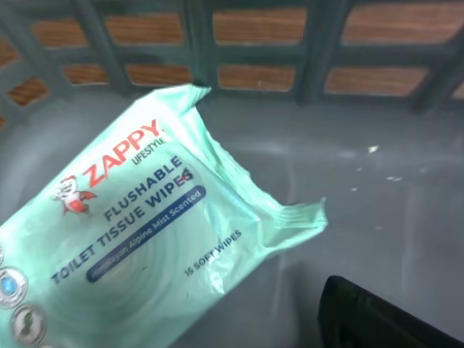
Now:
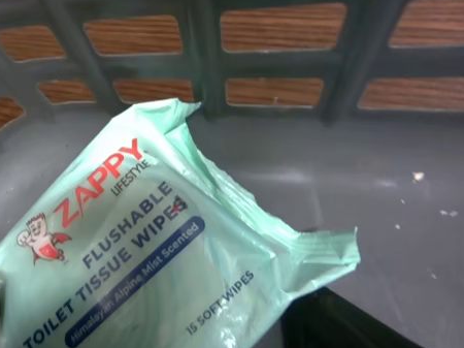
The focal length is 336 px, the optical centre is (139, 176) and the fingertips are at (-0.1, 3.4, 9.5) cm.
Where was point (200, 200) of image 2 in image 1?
[204, 173]
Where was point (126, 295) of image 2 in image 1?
[138, 244]
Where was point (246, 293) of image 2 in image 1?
[234, 247]
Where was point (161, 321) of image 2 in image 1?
[165, 265]
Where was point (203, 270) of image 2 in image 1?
[201, 227]
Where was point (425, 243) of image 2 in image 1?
[377, 203]
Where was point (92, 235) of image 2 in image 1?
[113, 195]
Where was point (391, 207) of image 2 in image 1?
[351, 175]
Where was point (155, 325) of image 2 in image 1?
[160, 268]
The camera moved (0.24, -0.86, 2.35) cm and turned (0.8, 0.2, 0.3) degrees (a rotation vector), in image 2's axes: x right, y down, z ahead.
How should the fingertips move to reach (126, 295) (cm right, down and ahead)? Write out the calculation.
Same point in image 1: (138, 244)
Lens distortion: small
With the camera's turn undone = (138, 244) rotated by (-0.8, -0.2, -0.3) degrees = (137, 249)
Shift in y = 249 - 295 = -46 px
Pixels from centre = 249 - 176 = 73 px
Depth = (focal length · move down - pixels from centre · move ahead) / shift = (336 · (-0.86) - 73 · 2.35) / (-46) = (-288.96 - 171.55) / (-46) = -460.51 / (-46) = 10.0 cm
Right of the camera = (x - centre x) · depth / focal length = (126 - 139) · 10.0 / 336 = -0.4 cm
Down from the camera = (y - centre y) · depth / focal length = (295 - 176) · 10.0 / 336 = 3.5 cm
Offset = (right, down, depth) - fingertips = (-0.4, 3.5, 10.0) - (-0.1, 3.4, 9.5) = (-0.3, 0.1, 0.5) cm
Would closing now pinch that exact spot? yes
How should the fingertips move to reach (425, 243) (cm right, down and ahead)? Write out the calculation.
Same point in image 1: (377, 203)
Lens distortion: small
With the camera's turn undone = (377, 203) rotated by (-0.8, -0.2, -0.3) degrees = (376, 206)
Shift in x = 376 - 425 = -49 px
Pixels from centre = 376 - 139 = 237 px
Depth = (focal length · move right - pixels from centre · move ahead) / shift = (336 · 0.24 - 237 · 2.35) / (-49) = (80.64 - 556.95) / (-49) = -476.31 / (-49) = 9.7 cm
Right of the camera = (x - centre x) · depth / focal length = (425 - 139) · 9.7 / 336 = 8.3 cm
Down from the camera = (y - centre y) · depth / focal length = (243 - 176) · 9.7 / 336 = 1.9 cm
Offset = (right, down, depth) - fingertips = (8.3, 1.9, 9.7) - (-0.1, 3.4, 9.5) = (8.4, -1.5, 0.2) cm
Would closing now pinch that exact spot? no
